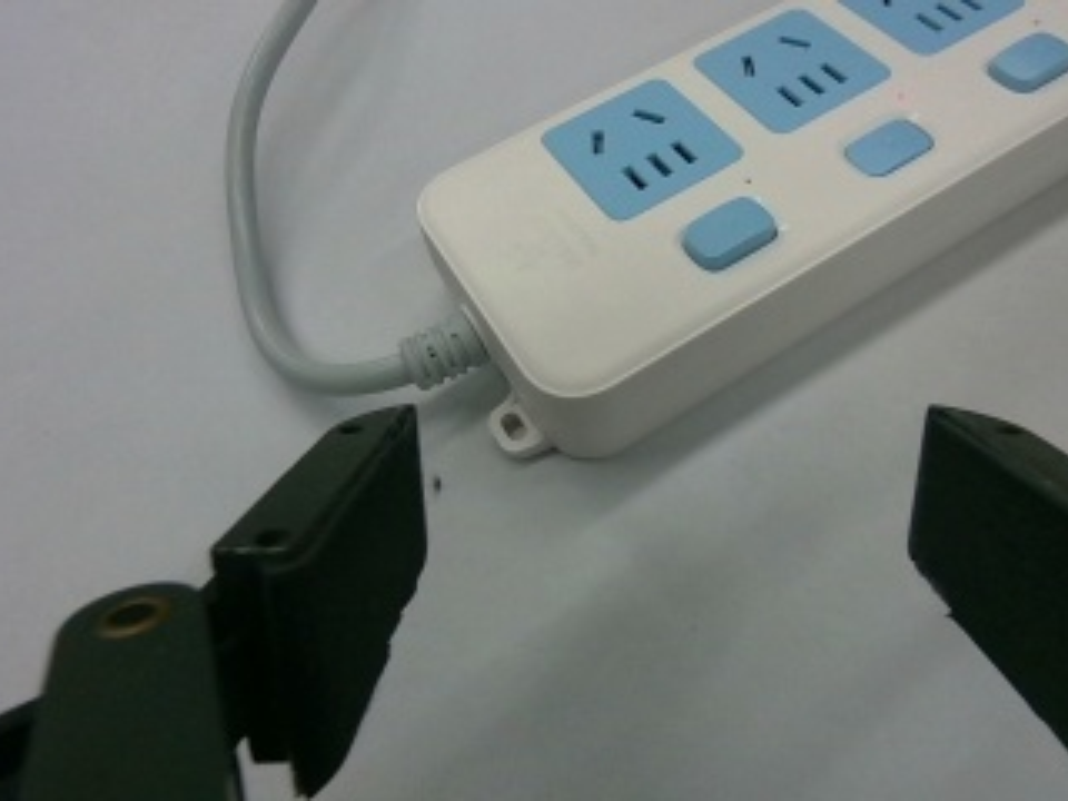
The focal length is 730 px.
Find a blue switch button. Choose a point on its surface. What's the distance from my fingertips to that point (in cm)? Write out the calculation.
Where the fingertips would meet: at (672, 449), depth ≈ 11.4 cm
Blue switch button: at (735, 228), depth ≈ 14.5 cm
Forward = object depth − fingertip depth = 14.5 − 11.4 = 3.1 cm
Right of the fingertips ≈ 1.5 cm
Down from the fingertips ≈ -4.2 cm
Straight-line distance = √(forward² + right² + down²) = √(3.1² + 1.5² + (-4.2)²) = 5.4 cm
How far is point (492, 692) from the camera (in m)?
0.137
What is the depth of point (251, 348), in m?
0.182
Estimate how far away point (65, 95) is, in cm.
24.1
